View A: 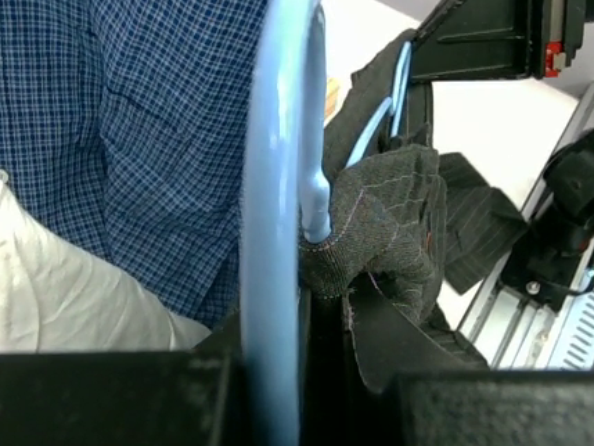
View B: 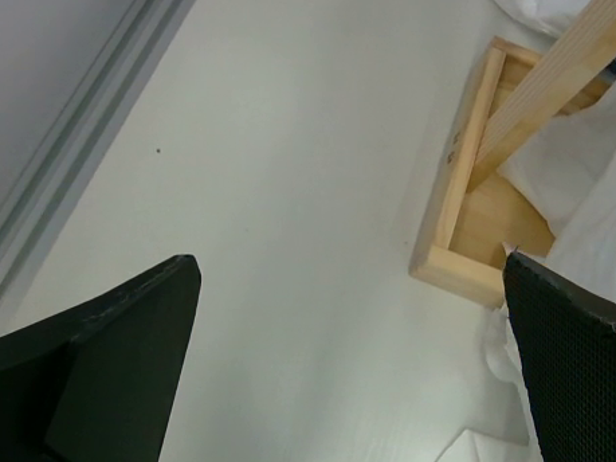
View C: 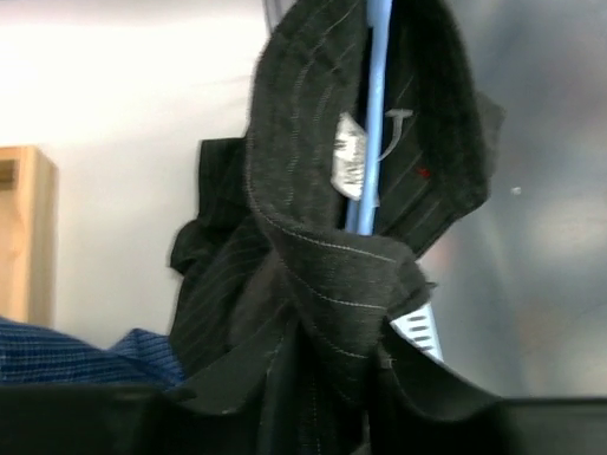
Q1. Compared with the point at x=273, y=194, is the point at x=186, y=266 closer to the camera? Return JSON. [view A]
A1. {"result": false}

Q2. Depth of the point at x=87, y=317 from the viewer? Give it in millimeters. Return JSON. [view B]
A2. {"result_mm": 102}

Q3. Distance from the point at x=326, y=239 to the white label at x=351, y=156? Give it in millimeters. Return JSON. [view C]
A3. {"result_mm": 51}

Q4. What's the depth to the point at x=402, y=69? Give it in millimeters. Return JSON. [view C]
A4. {"result_mm": 152}

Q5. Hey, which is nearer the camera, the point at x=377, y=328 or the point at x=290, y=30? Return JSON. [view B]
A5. {"result": "point at x=377, y=328"}

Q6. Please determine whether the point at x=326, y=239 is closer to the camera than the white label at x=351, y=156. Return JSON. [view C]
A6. {"result": true}

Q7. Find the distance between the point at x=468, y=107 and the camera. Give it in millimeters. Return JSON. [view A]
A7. {"result_mm": 726}

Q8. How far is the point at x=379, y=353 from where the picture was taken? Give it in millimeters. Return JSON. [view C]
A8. {"result_mm": 97}

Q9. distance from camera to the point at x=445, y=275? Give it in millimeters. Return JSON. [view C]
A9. {"result_mm": 513}

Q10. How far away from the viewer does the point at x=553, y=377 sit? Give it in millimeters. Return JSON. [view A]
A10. {"result_mm": 34}

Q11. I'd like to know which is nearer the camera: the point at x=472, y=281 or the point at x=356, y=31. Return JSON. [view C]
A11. {"result": "point at x=356, y=31"}

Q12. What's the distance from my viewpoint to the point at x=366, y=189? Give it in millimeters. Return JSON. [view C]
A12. {"result_mm": 142}

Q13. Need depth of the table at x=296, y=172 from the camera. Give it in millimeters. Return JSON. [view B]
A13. {"result_mm": 465}

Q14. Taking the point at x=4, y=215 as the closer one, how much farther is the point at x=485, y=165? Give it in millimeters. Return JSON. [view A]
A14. {"result_mm": 489}

